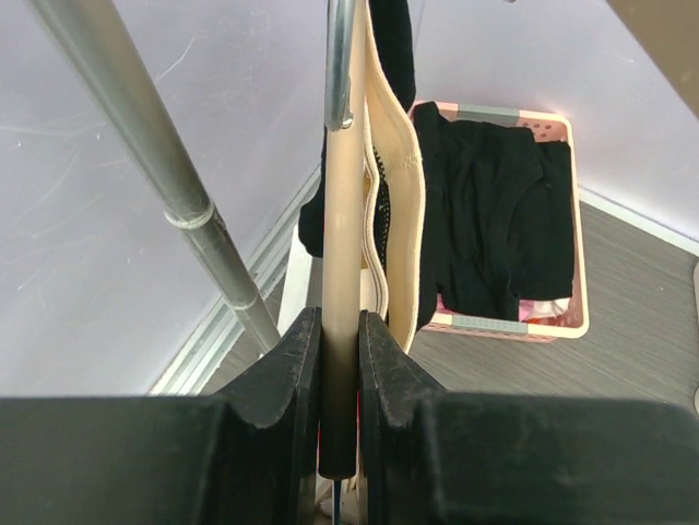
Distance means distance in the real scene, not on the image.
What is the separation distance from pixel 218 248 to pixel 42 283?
0.184 metres

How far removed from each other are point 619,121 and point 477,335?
0.310 meters

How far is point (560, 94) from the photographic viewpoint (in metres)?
0.586

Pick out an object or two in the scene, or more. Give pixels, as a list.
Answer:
- wooden hanger (341,275)

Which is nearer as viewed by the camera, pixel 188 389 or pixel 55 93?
pixel 55 93

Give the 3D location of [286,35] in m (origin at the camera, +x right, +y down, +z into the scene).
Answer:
(-0.063, -0.226, 0.470)

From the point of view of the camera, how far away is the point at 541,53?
1.829 feet

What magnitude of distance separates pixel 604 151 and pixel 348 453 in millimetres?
630

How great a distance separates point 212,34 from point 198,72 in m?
0.032

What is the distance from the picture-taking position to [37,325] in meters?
0.362

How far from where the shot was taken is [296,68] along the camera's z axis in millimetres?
519

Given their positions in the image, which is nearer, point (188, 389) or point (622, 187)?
point (188, 389)

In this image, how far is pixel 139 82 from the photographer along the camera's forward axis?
14.5cm

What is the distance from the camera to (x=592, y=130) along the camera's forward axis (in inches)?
23.67

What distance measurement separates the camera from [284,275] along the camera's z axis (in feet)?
2.004

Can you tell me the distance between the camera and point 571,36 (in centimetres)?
52.2

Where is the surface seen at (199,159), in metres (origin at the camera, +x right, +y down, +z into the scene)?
(-0.142, -0.097, 0.444)

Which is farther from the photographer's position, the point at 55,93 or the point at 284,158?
the point at 284,158
